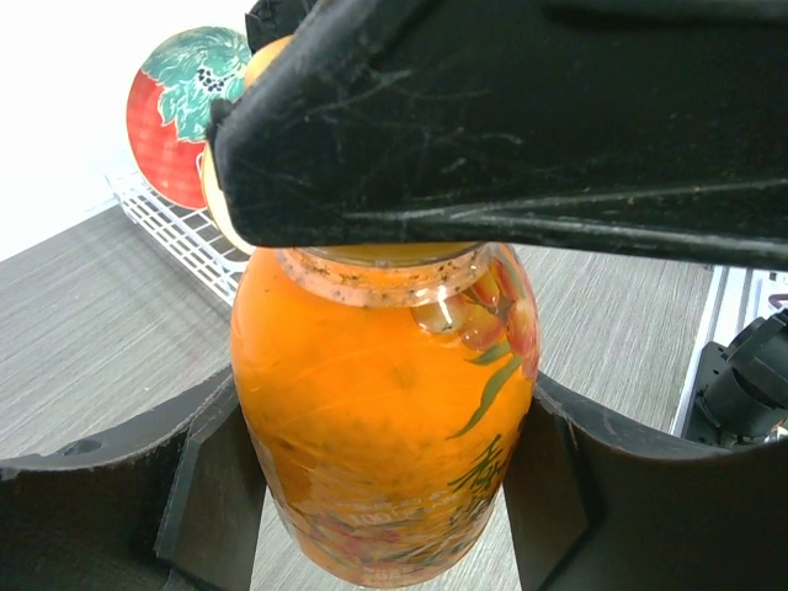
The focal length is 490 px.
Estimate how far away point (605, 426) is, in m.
0.09
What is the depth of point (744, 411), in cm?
44.9
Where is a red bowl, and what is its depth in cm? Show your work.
Location: (195, 68)
Edges: (154, 187), (207, 27)
Size in pixels = √((207 − 154)² + (187 − 27)²) = 169 px
Physical size ≈ 18.4 cm
Depth = focal length × physical size / size in pixels = 490 × 18.4 / 169 = 53.3 cm
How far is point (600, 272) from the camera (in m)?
0.64
